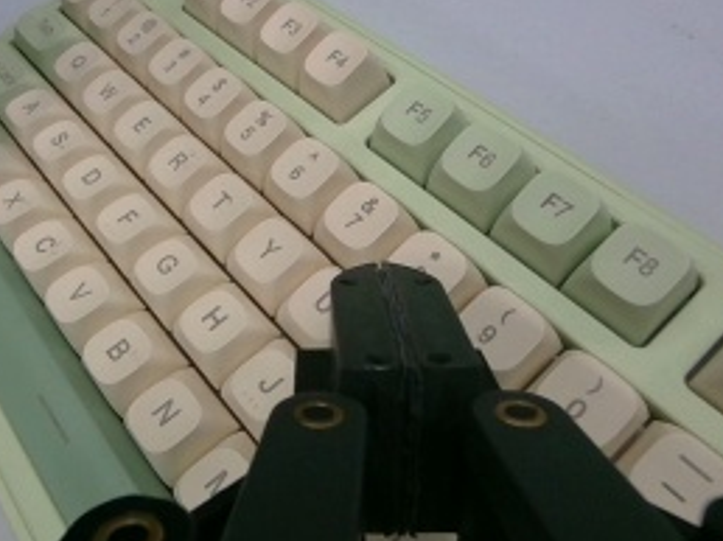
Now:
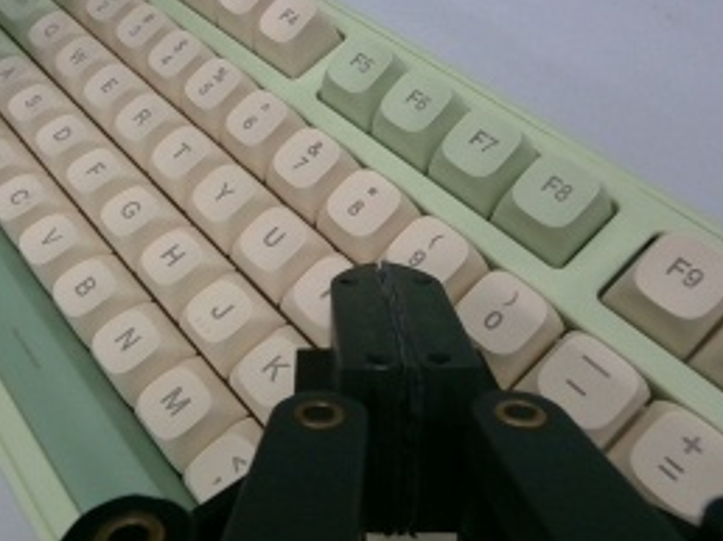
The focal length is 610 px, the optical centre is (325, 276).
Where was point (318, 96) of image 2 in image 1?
[367, 145]
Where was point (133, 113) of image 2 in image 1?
[168, 156]
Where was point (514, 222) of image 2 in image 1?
[588, 294]
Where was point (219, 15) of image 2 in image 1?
[260, 52]
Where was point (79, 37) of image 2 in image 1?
[109, 71]
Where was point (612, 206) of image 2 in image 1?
[697, 279]
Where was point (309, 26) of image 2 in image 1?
[359, 69]
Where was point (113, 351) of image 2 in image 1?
[152, 426]
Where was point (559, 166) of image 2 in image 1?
[642, 237]
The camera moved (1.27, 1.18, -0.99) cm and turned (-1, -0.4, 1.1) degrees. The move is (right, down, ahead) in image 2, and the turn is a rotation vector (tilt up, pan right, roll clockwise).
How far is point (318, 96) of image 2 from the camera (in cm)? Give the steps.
Same point in image 1: (367, 145)
Lens distortion: small
Corrected for the turn = (367, 145) rotated by (1, 0.4, -1.1) degrees = (369, 133)
Disparity in x = 369 − 318 = 51 px
Pixels from centre = 369 − 325 = 44 px
Depth = (focal length × move right − pixels from centre × move ahead) ÷ disparity = (610 × 1.27 − 44 × (-0.99)) ÷ 51 = (774.7 − (-43.56)) ÷ 51 = 818.26 ÷ 51 = 16.0 cm
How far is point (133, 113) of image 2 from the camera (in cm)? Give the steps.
Same point in image 1: (168, 156)
Lens distortion: small
Corrected for the turn = (168, 156) rotated by (1, 0.4, -1.1) degrees = (170, 148)
Disparity in x = 170 − 133 = 37 px
Pixels from centre = 170 − 325 = -155 px
Depth = (focal length × move right − pixels from centre × move ahead) ÷ disparity = (610 × 1.27 − (-155) × (-0.99)) ÷ 37 = (774.7 − 153.45) ÷ 37 = 621.25 ÷ 37 = 16.8 cm
